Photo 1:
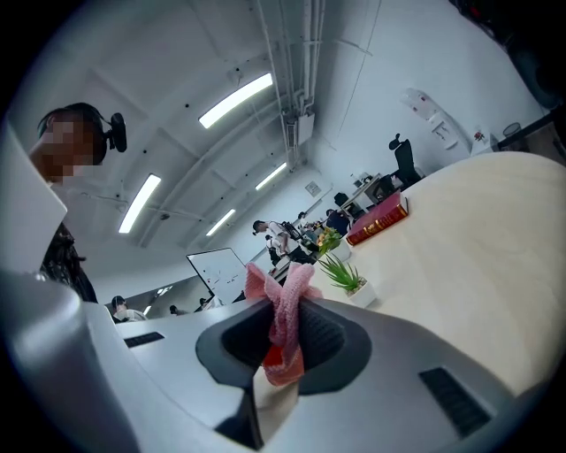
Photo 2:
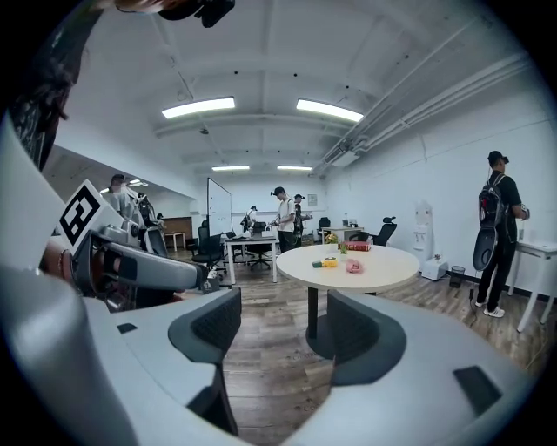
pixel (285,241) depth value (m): 2.63
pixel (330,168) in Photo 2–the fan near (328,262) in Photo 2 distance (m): 5.67
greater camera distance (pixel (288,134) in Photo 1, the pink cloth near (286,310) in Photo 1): pixel (288,134) in Photo 1
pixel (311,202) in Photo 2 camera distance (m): 5.73
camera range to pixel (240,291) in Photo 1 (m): 2.08
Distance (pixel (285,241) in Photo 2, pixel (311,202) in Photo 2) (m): 3.61
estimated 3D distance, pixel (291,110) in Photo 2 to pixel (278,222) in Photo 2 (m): 2.69
